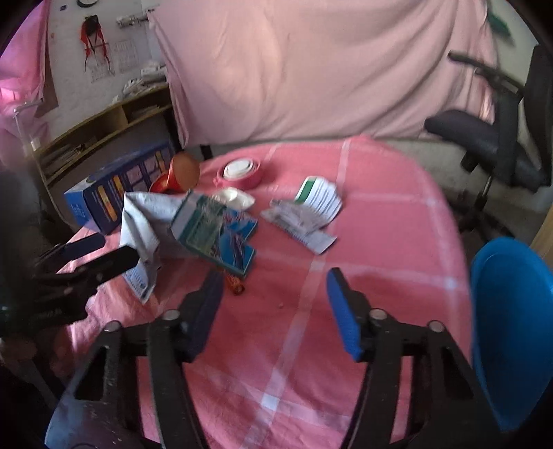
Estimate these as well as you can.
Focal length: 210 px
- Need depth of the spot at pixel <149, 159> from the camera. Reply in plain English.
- Its depth is about 0.295 m.
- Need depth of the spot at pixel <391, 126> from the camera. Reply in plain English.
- Its depth is about 0.851 m.
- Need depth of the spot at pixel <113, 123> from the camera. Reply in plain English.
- Its depth is about 0.789 m.
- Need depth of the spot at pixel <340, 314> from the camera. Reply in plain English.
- Its depth is about 0.091 m.
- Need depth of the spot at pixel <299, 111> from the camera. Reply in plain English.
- Its depth is about 1.005 m.
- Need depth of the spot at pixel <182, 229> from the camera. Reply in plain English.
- Its depth is about 0.143 m.
